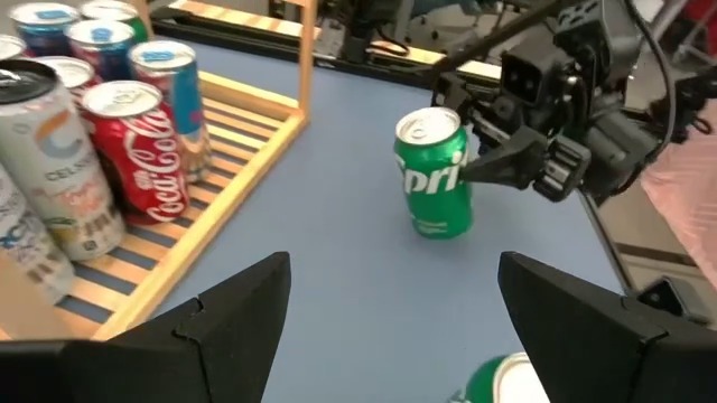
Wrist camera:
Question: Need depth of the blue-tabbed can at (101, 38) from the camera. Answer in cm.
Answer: About 31.9 cm.

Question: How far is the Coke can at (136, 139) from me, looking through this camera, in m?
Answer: About 0.285 m.

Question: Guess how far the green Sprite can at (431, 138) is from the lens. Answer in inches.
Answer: About 12.1 in.

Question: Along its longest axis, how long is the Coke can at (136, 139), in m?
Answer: About 0.128 m.

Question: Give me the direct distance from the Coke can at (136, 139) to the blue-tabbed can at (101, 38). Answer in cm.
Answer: About 11.5 cm.

